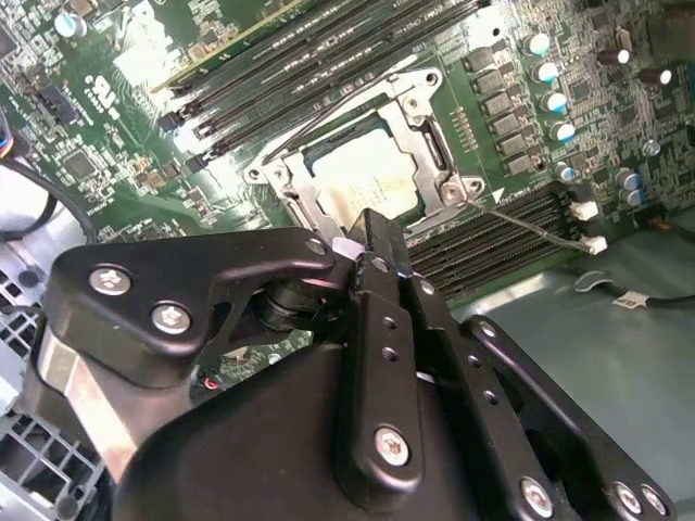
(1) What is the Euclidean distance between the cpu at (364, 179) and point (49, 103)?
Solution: 0.150m
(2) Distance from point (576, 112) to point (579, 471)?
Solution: 0.171m
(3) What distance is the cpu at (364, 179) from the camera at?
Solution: 0.207m
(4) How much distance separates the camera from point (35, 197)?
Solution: 0.228m
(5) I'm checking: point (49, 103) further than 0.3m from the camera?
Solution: no
